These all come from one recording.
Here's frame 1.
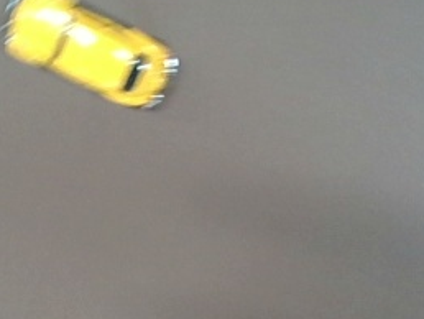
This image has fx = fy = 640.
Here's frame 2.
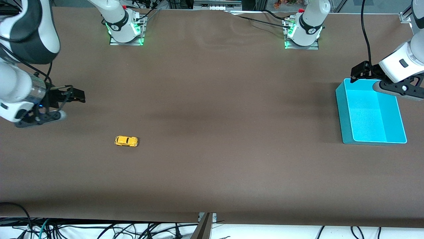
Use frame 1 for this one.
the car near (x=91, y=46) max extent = 12.2 cm
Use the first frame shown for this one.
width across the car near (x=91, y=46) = 4.8 cm
